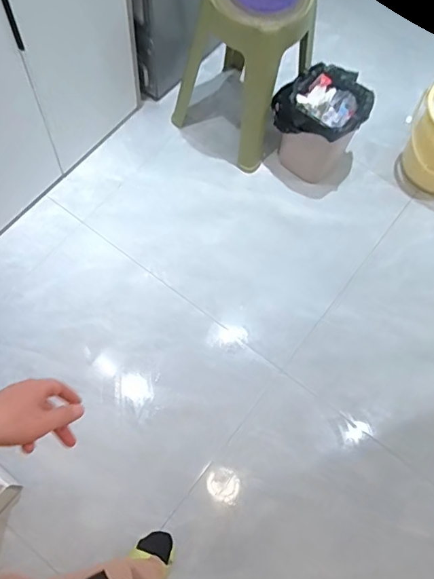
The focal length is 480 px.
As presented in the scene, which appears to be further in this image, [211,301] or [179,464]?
[211,301]

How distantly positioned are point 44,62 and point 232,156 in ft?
2.31

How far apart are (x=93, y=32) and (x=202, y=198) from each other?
620mm

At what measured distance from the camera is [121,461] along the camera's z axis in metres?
1.34

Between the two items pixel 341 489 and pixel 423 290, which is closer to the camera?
pixel 341 489

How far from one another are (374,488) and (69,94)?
5.092 feet

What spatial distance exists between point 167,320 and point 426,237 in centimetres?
93.5

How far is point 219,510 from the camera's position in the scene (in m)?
1.31

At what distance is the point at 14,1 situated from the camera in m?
1.28

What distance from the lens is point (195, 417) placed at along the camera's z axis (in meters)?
1.42

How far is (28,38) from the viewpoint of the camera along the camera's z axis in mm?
1374

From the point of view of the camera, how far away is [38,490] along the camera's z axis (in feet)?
4.15

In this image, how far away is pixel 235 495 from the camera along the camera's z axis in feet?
4.35

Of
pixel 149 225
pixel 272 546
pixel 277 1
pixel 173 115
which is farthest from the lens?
pixel 173 115

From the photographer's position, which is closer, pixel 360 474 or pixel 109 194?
pixel 360 474

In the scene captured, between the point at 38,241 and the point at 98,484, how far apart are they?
0.82 m

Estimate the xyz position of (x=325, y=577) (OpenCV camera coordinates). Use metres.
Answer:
(0.299, 0.794, 1.280)

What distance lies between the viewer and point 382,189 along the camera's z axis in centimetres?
180.0

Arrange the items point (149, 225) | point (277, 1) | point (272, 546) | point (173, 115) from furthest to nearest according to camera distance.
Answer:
point (173, 115)
point (149, 225)
point (277, 1)
point (272, 546)

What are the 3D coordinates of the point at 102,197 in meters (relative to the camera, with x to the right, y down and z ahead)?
(-0.411, -0.327, 1.731)

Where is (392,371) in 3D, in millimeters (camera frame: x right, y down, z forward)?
(540, 257, 1500)

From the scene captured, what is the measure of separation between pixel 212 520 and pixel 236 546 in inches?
3.72

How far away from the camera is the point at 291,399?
4.787 ft
